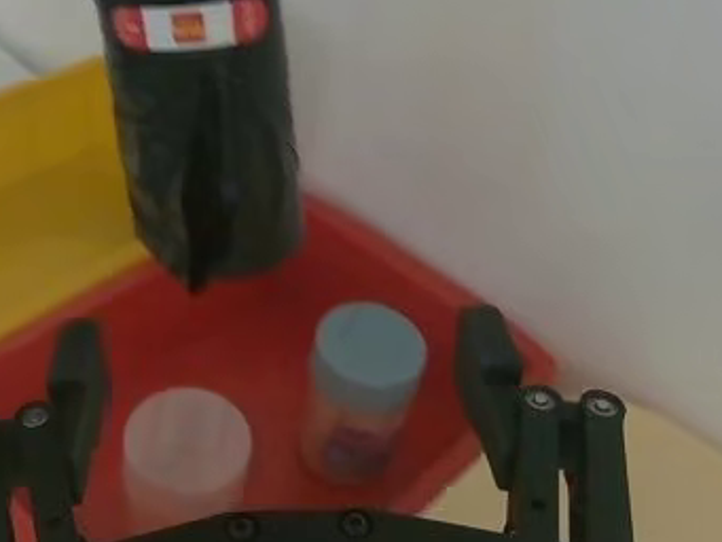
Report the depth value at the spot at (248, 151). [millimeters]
The camera is separated from the spot at (248, 151) by 206 mm.
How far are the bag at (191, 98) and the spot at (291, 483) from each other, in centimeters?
The straight-line distance between the bag at (191, 98) and the spot at (291, 483) is 26.3 cm.
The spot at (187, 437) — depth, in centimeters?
Looking through the camera, the spot at (187, 437) is about 32.4 cm away.
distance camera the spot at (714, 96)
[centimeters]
The spot at (714, 96) lies at roughly 32.9 cm from the camera.
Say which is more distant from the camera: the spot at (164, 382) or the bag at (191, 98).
Between the spot at (164, 382) and the bag at (191, 98), the more distant from the lens is the spot at (164, 382).
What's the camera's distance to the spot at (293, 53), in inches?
The camera is separated from the spot at (293, 53) by 18.1 in.
